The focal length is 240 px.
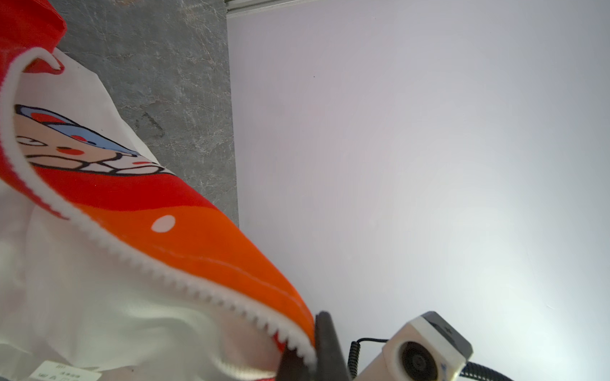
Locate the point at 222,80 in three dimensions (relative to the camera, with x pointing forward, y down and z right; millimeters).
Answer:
(528, -224, -178)

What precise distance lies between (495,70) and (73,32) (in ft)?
2.23

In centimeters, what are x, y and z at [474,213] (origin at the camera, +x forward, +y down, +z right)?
(53.1, 4.6, 37.3)

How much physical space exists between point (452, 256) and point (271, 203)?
1.455 ft

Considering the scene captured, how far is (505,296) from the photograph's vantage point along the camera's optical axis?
535 millimetres

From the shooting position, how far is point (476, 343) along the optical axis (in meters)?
0.56

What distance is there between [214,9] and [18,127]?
0.48m

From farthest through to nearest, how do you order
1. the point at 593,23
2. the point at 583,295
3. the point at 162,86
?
1. the point at 583,295
2. the point at 593,23
3. the point at 162,86

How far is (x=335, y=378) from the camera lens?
6.3 centimetres

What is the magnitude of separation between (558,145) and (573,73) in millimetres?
131

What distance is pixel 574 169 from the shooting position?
48.0 cm

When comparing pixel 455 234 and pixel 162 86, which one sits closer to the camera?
pixel 162 86

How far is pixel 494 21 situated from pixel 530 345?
25.75 inches

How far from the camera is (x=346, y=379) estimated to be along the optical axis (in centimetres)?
6.3

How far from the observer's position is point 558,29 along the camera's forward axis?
460 mm

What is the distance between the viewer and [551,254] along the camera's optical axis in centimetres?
50.6

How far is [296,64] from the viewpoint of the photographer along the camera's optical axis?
0.58 metres

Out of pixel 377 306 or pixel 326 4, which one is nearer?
pixel 326 4

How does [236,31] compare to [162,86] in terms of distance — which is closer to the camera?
[162,86]

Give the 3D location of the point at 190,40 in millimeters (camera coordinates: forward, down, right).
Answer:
(433, -252, -204)

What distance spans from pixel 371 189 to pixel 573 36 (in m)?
0.46

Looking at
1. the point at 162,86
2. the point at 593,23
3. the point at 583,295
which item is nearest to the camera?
the point at 162,86

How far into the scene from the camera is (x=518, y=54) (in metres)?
0.48
